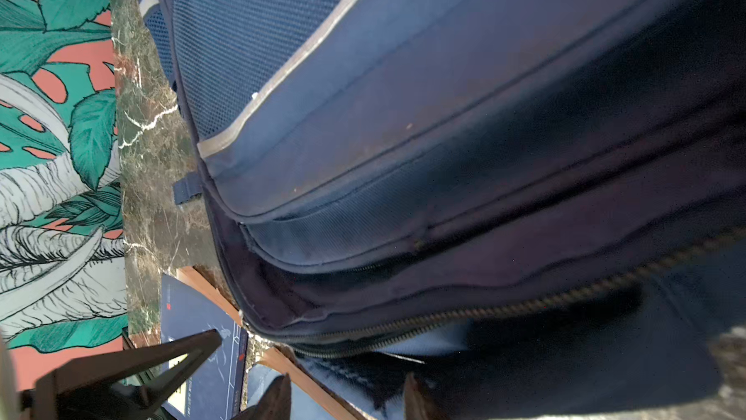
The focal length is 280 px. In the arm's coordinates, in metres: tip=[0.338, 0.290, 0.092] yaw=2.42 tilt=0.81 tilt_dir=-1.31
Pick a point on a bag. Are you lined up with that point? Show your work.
Bag: pixel (470, 144)
Going straight down, the gripper lands at: (359, 376)
Offset right in the picture ≈ 0.035 m
Offset up in the picture ≈ 0.074 m
Picture right, in the arm's axes = (cos(yaw), sin(yaw)) = (cos(2.42), sin(2.42)) = (-0.751, 0.661)
Picture up, in the arm's axes = (-sin(yaw), cos(yaw)) = (-0.661, -0.751)
Move = offset right × picture right + offset up × picture up = 0.035 × (-0.751, 0.661) + 0.074 × (-0.661, -0.751) = (-0.075, -0.032) m
Target = tip + move = (0.338, 0.290) + (-0.075, -0.032) = (0.263, 0.258) m
Distance to move = √((-0.075)² + (-0.032)²) = 0.082 m
Lined up (within 0.02 m)? 0.082 ≥ 0.02, so no
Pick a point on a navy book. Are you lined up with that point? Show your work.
Navy book: pixel (205, 402)
Going straight down, the gripper lands at: (359, 376)
Offset right in the picture ≈ -0.261 m
Offset up in the picture ≈ -0.146 m
Picture right, in the arm's axes = (cos(yaw), sin(yaw)) = (cos(2.42), sin(2.42)) = (-0.751, 0.661)
Picture up, in the arm's axes = (-sin(yaw), cos(yaw)) = (-0.661, -0.751)
Move = offset right × picture right + offset up × picture up = -0.261 × (-0.751, 0.661) + (-0.146) × (-0.661, -0.751) = (0.293, -0.063) m
Target = tip + move = (0.338, 0.290) + (0.293, -0.063) = (0.631, 0.227) m
Distance to move = √(0.293² + (-0.063)²) = 0.300 m
Lined up (within 0.02 m)? 0.300 ≥ 0.02, so no
